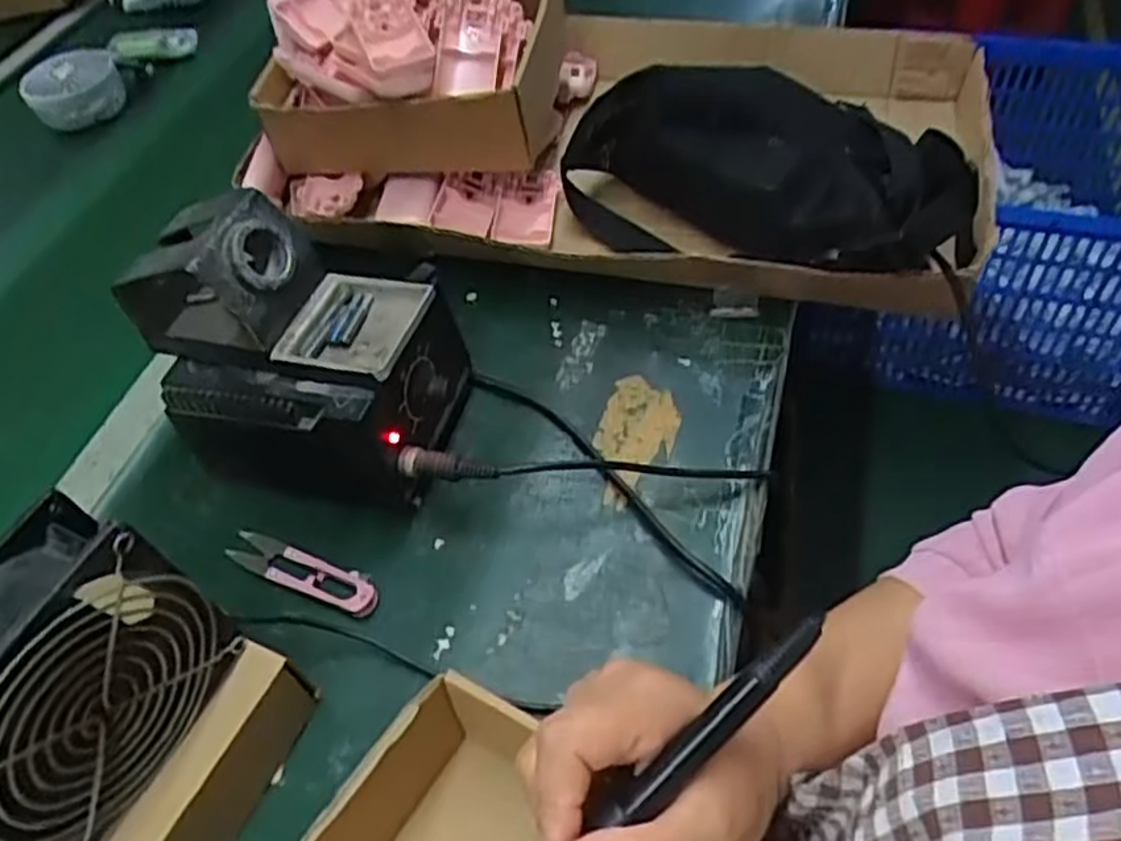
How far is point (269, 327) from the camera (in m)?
0.440
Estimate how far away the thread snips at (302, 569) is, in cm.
48.8
